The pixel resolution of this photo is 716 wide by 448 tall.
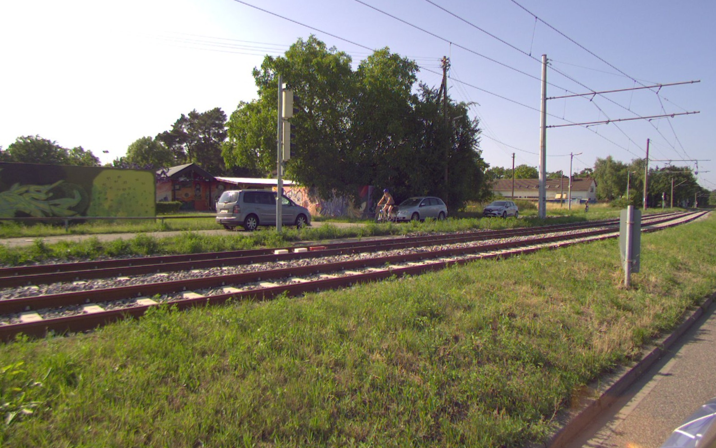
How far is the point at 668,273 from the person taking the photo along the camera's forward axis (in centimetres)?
850

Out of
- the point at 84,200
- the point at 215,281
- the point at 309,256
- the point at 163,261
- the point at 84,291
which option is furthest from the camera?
the point at 84,200

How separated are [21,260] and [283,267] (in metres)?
5.01

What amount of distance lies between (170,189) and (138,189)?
2310 cm

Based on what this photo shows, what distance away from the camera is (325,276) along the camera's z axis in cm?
787

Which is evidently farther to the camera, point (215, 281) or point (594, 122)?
point (594, 122)

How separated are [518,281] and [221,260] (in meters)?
5.46

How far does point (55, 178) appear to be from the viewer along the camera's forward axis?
21.3 m

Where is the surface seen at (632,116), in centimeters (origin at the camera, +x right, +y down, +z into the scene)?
(1508, -574, 2550)

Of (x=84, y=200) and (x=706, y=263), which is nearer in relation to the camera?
(x=706, y=263)

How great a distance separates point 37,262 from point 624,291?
33.5ft

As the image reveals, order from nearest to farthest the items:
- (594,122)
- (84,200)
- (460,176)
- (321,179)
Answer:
(84,200)
(594,122)
(321,179)
(460,176)

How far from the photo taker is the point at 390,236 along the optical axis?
623 inches

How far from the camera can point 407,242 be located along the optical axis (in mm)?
15204

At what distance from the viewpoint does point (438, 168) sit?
1281 inches

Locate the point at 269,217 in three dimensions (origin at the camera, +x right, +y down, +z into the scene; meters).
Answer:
(-3.69, -0.28, 18.25)

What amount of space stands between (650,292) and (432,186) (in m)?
26.8

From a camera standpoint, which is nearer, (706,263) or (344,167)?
(706,263)

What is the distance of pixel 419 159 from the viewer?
32.1 m

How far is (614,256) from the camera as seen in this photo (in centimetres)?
937

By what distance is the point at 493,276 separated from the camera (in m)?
6.40

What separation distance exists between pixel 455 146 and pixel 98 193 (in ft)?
82.1

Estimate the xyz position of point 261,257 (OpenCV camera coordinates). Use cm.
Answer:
(-206, 68, 940)
